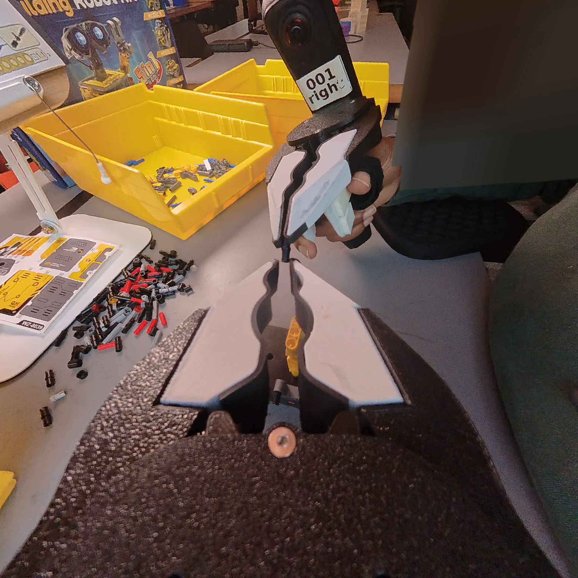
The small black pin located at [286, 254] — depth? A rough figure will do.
14 centimetres
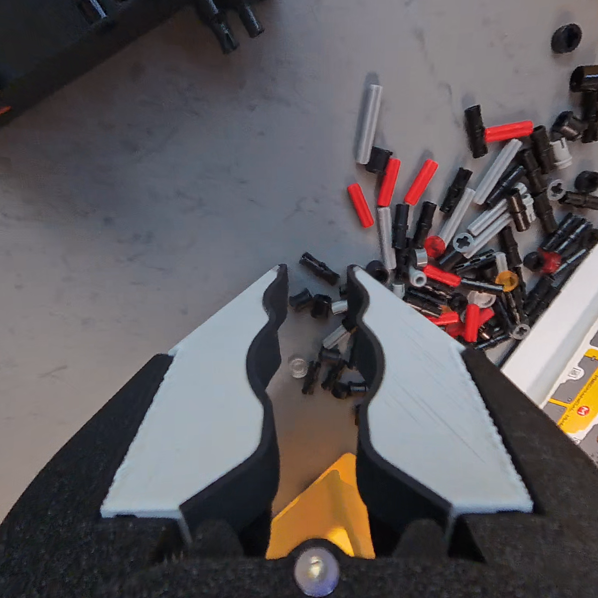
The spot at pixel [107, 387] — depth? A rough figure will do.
17 centimetres
